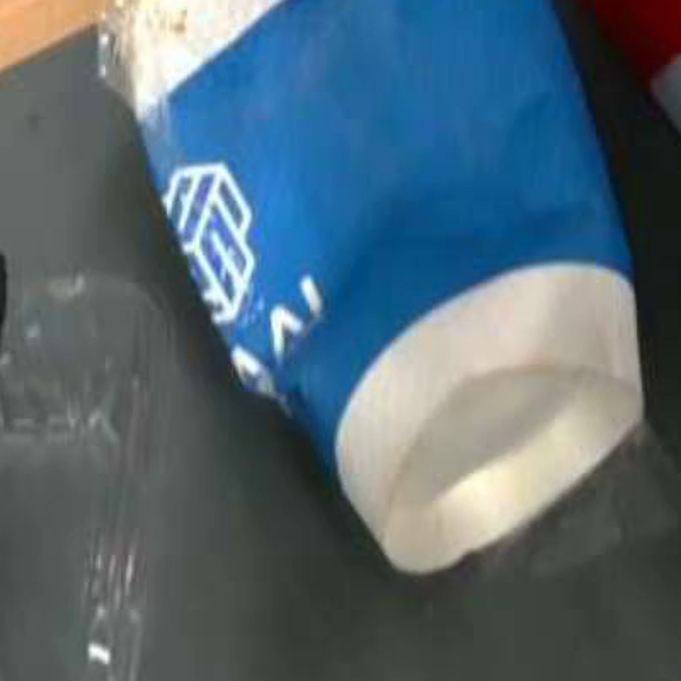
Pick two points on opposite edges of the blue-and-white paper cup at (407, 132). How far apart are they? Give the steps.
Real span ≈ 8.8 cm
Opposite edges: (174, 233), (574, 61)
Span in the image = √((574 - 174)² + (233 - 61)²) = 435 px
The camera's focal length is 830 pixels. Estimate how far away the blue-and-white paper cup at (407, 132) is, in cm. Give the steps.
Depth = focal length · real span / span in the image = 830 · 8.8 / 435 = 16.8 cm
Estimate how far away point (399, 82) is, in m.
0.17
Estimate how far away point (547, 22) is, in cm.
16.8
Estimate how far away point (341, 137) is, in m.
0.17
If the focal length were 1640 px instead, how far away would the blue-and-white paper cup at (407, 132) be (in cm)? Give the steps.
Depth = focal length · real span / span in the image = 1640 · 8.8 / 435 = 33.2 cm
